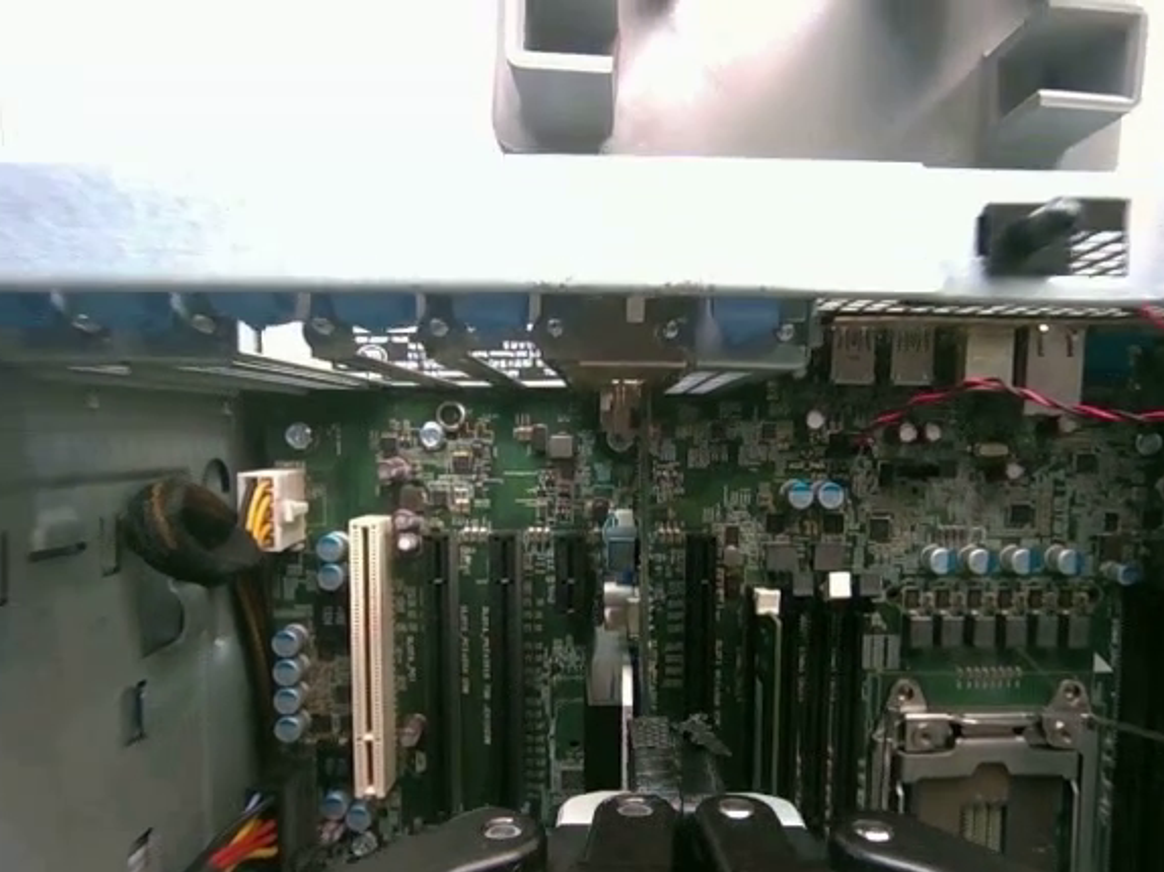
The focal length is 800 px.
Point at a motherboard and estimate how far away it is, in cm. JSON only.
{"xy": [852, 572], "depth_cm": 25.5}
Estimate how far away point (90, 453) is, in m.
0.18
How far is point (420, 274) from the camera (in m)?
0.10
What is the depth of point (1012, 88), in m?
0.25
